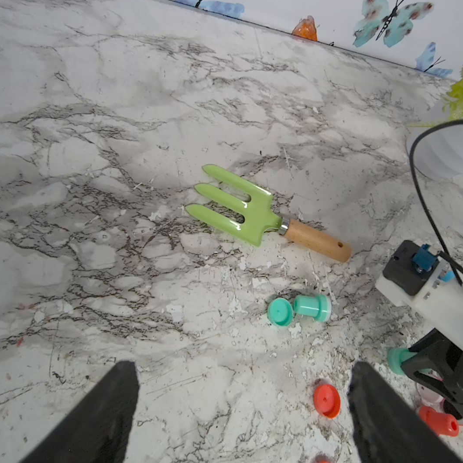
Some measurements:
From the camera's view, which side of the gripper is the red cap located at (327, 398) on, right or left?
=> right
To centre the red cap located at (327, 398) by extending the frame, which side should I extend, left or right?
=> right
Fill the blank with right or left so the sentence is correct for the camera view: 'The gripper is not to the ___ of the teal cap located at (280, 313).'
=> right
